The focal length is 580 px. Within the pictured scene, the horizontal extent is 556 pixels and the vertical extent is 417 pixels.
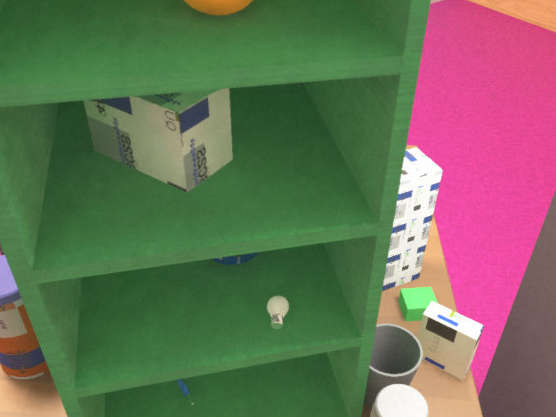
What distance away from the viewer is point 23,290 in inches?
18.40

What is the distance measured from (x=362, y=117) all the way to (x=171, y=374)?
0.31 m

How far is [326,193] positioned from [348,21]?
6.14 inches

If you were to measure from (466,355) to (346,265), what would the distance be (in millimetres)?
231

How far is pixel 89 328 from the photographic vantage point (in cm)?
61.0

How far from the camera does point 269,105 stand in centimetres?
66.8

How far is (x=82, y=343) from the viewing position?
595mm

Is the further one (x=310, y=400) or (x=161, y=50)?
(x=310, y=400)

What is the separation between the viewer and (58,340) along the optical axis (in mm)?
516

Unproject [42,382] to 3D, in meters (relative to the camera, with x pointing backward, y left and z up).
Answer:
(-0.757, 0.299, -0.222)

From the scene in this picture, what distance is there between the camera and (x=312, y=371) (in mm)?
752

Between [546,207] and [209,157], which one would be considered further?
[546,207]

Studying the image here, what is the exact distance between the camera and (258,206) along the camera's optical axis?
0.52 metres

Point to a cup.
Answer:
[391, 359]

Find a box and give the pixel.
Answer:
[448, 340]

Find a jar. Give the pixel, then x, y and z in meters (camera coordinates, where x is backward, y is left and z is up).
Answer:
[5, 319], at (-0.684, 0.312, -0.128)

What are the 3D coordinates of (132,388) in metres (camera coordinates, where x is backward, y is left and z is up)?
(-0.733, 0.179, -0.224)

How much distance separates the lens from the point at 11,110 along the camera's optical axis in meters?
0.46

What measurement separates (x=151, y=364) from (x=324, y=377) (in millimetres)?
256
